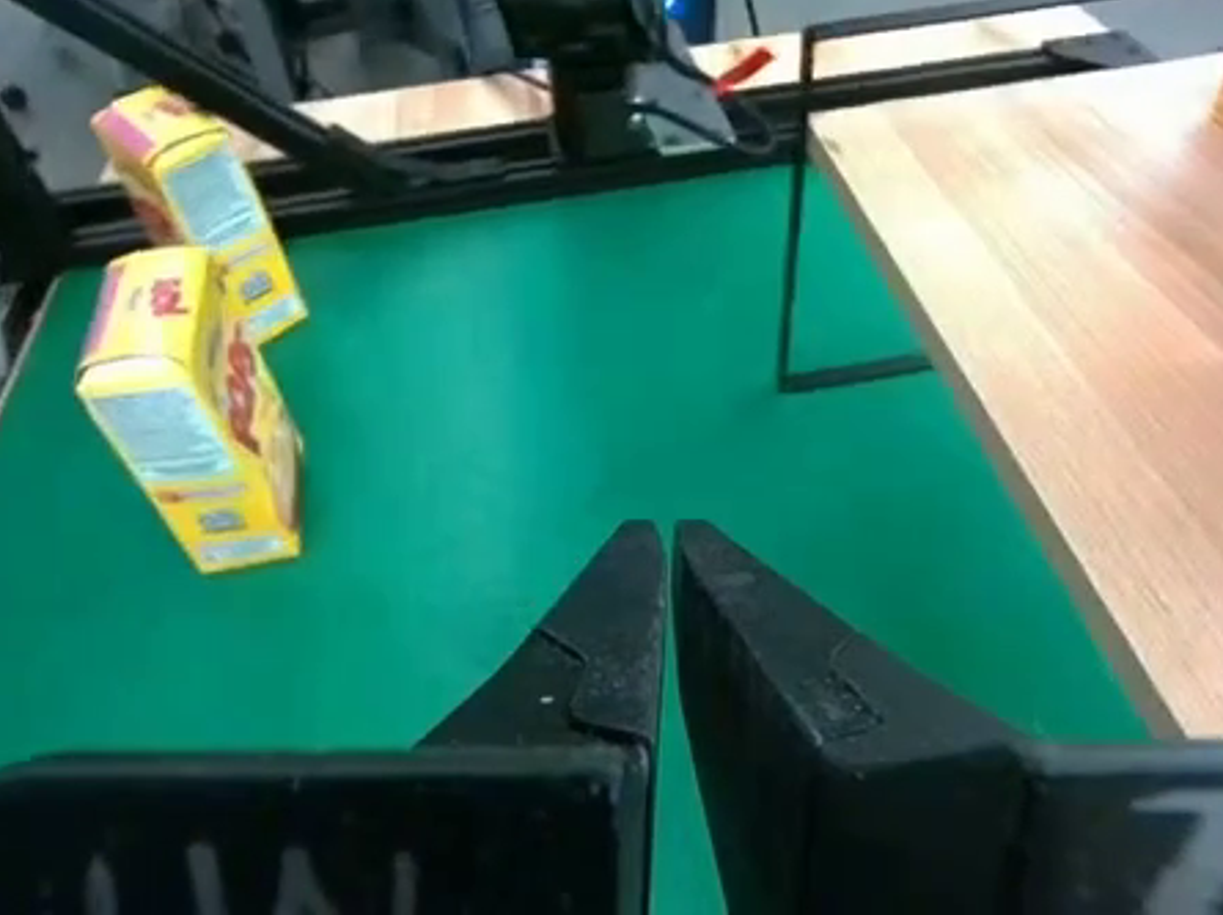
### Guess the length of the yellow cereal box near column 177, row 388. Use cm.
13.4 centimeters, roughly.

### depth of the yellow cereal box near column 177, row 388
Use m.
The yellow cereal box near column 177, row 388 sits about 0.313 meters away.

